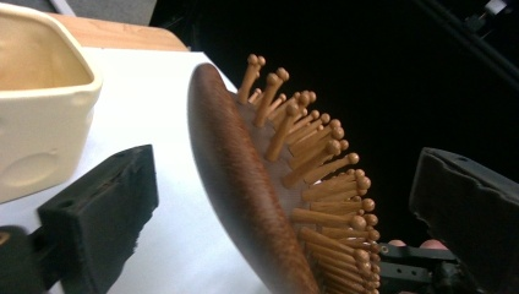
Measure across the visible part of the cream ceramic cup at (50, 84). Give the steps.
Physical size ≈ 12.2 cm
Edge pixels: (50, 17), (50, 185)
Size in pixels = 185 - 17 = 168 px
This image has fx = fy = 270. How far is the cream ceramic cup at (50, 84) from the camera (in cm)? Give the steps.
Distance from the camera = focal length · physical size / size in pixels = 270 · 12.2 / 168 = 19.6 cm
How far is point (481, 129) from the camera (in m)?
0.833
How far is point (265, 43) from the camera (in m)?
1.191
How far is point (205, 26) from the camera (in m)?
1.343
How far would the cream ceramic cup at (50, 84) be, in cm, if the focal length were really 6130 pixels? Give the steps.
Distance from the camera = focal length · physical size / size in pixels = 6130 · 12.2 / 168 = 445.2 cm
